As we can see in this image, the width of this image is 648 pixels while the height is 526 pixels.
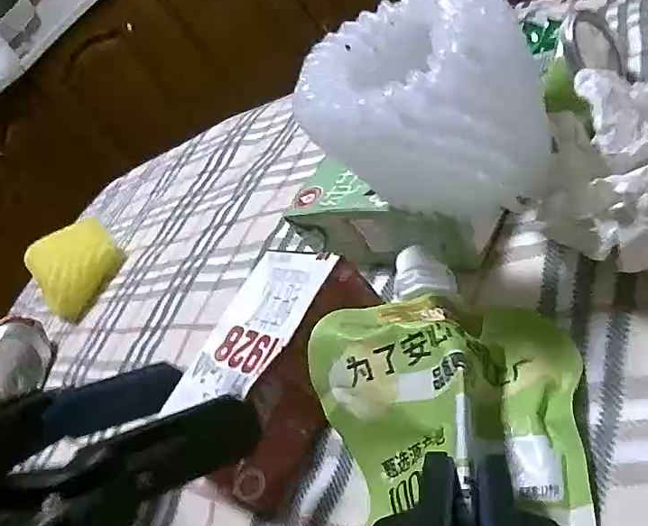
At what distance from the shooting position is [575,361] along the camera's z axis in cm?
13.8

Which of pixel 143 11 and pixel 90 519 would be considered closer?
pixel 90 519

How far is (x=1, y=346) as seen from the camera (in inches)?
14.22

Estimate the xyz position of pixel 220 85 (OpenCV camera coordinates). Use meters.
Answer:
(-0.288, -0.466, 1.408)

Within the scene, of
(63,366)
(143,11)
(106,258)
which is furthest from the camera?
(143,11)

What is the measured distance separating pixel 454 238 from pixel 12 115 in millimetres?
1442

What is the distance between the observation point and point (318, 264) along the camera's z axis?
0.193 metres

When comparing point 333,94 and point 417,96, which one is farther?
point 333,94

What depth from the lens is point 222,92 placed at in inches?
55.83

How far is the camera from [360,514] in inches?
5.86

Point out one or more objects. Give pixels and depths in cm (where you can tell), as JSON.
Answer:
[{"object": "white foam net", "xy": [430, 111]}, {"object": "green spouted pouch", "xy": [448, 392], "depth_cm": 13.5}]

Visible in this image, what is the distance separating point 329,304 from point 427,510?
97mm

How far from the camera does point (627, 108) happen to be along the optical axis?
13.0 centimetres

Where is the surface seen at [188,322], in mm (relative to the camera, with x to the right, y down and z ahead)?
(-73, 30, 290)

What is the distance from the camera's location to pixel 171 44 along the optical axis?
133.6cm

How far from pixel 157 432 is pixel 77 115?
1.510m

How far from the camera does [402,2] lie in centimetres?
16.9

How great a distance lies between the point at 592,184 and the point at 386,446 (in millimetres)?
87
